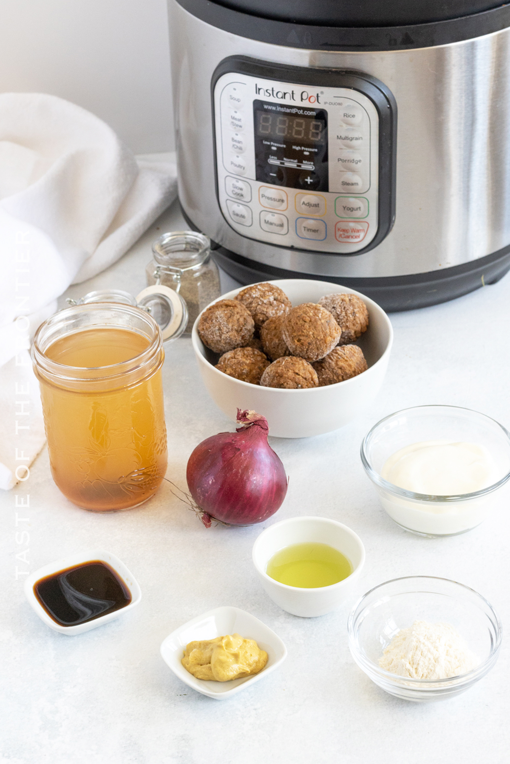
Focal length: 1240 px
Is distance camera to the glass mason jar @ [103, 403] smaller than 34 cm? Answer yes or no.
no
